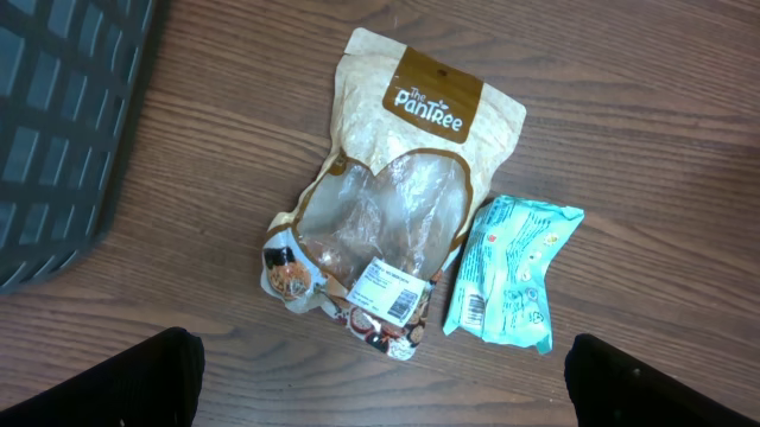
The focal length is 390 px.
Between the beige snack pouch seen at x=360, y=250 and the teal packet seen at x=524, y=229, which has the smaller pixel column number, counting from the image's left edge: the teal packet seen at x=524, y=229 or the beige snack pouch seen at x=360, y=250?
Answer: the beige snack pouch
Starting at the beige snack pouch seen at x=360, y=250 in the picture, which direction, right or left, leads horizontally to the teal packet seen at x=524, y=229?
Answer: right
